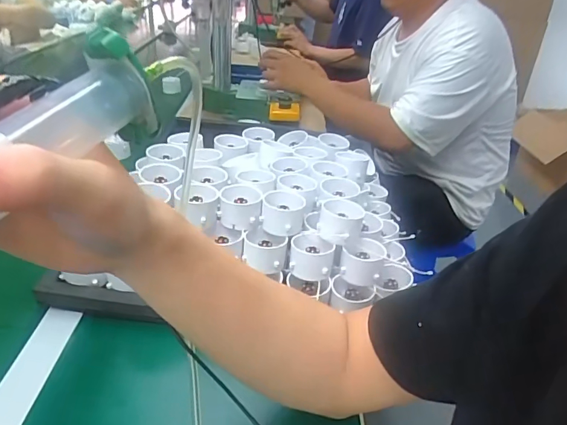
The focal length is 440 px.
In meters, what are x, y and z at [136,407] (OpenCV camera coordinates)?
(-0.132, 0.174, 0.396)

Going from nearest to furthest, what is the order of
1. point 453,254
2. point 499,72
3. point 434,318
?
1. point 434,318
2. point 499,72
3. point 453,254

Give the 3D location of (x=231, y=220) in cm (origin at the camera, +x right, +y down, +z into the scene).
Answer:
(-6.0, 0.9, 51.2)

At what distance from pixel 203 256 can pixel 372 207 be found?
1.364 feet

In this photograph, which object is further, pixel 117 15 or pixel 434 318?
pixel 117 15

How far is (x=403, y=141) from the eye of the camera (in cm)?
100.7

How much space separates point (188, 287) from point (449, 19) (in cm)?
94.6

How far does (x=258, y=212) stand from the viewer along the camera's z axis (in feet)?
1.68

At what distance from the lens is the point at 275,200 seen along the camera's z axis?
1.707ft

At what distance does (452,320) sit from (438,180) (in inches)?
32.98

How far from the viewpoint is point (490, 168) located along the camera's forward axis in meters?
1.12

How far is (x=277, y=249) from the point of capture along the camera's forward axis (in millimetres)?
492

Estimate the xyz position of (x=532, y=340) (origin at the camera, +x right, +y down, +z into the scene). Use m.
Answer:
(0.154, 0.079, 0.273)

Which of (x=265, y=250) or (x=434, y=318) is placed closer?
(x=434, y=318)

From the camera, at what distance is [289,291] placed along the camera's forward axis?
1.171 feet

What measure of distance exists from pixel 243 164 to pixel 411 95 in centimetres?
52.3

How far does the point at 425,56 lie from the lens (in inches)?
38.07

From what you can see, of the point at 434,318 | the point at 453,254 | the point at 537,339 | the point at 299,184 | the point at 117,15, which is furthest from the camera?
the point at 117,15

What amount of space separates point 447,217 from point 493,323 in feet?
2.93

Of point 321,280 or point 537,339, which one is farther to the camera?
point 321,280

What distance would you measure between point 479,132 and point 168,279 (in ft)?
3.14

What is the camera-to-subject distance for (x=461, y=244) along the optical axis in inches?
48.42

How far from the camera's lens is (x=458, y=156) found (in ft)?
3.55
